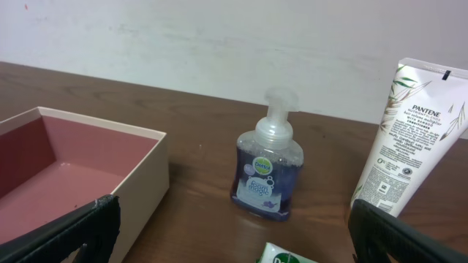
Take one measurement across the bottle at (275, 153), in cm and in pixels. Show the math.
True size ≈ 7.4 cm
Opposite edges: (237, 149), (302, 157)
Apparent size = sqrt((302 - 237)^2 + (157 - 149)^2) = 65 px
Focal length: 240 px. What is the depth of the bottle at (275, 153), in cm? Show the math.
Distance from the camera = focal length * true size / apparent size = 240 * 7.4 / 65 = 27.3 cm
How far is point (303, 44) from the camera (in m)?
0.53
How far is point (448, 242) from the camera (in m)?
0.30
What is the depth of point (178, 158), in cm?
39.6
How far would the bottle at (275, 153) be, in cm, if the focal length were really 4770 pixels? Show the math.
Distance from the camera = focal length * true size / apparent size = 4770 * 7.4 / 65 = 543.0 cm
